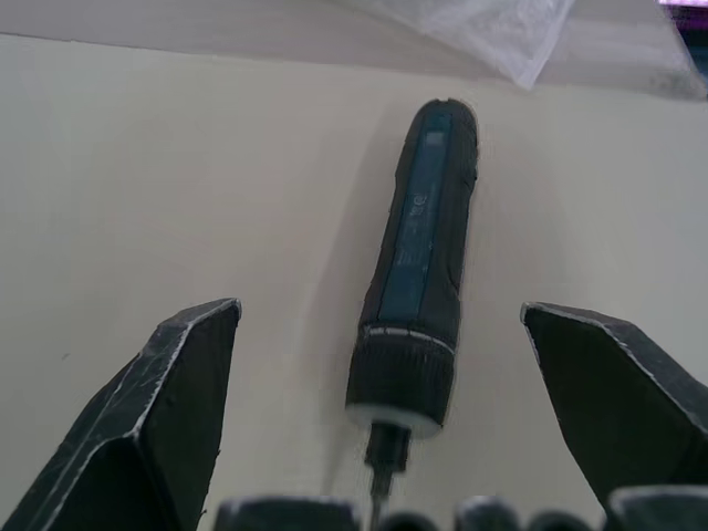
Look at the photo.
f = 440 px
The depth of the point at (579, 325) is 8 cm.
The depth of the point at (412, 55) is 30 cm.
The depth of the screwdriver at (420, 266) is 17 cm.
